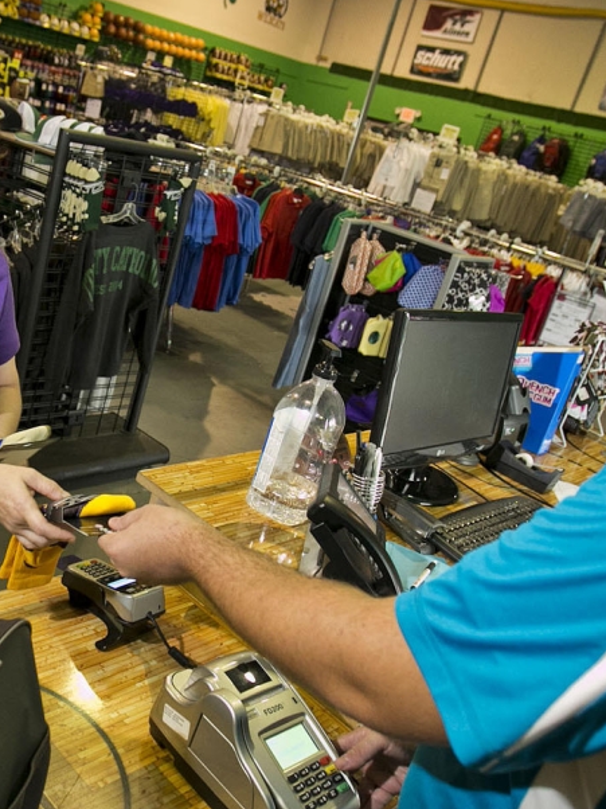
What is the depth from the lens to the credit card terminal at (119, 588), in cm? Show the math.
Edge pixels: (63, 570), (163, 613)
Physical size parallel to the image plane ≈ 20.3 cm
Size in the image = sqrt((163 - 63)^2 + (613 - 570)^2) = 109 px
Focal length ≈ 750 px
Depth = focal length * physical size / size in the image = 750 * 20.3 / 109 = 139.7 cm
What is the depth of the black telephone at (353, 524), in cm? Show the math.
Edge pixels: (332, 462), (380, 597)
Physical size parallel to the image plane ≈ 27.7 cm
Size in the image = sqrt((380 - 332)^2 + (597 - 462)^2) = 143 px
Depth = focal length * physical size / size in the image = 750 * 27.7 / 143 = 145.3 cm
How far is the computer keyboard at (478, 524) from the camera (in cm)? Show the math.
Edge pixels: (436, 551), (533, 498)
Physical size parallel to the image plane ≈ 30.9 cm
Size in the image = sqrt((533 - 436)^2 + (551 - 498)^2) = 111 px
Depth = focal length * physical size / size in the image = 750 * 30.9 / 111 = 208.8 cm
